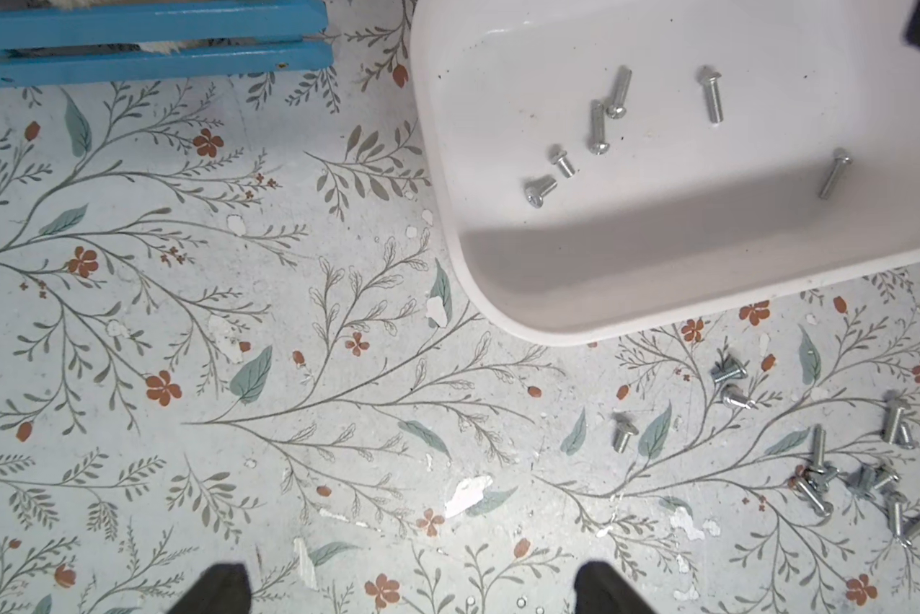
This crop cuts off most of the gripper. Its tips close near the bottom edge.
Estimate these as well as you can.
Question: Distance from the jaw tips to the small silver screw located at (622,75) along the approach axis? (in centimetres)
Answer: 21.5 centimeters.

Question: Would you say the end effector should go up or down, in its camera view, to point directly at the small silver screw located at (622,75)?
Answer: Up.

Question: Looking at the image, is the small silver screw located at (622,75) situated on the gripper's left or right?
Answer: Right.

